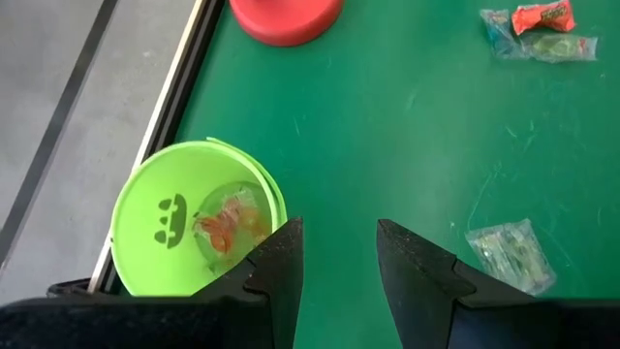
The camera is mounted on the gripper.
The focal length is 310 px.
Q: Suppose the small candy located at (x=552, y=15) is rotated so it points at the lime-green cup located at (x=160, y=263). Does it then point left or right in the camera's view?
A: left
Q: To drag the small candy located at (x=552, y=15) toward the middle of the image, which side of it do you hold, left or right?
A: left
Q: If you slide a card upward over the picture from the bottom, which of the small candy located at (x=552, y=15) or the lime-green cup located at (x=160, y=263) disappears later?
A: the small candy
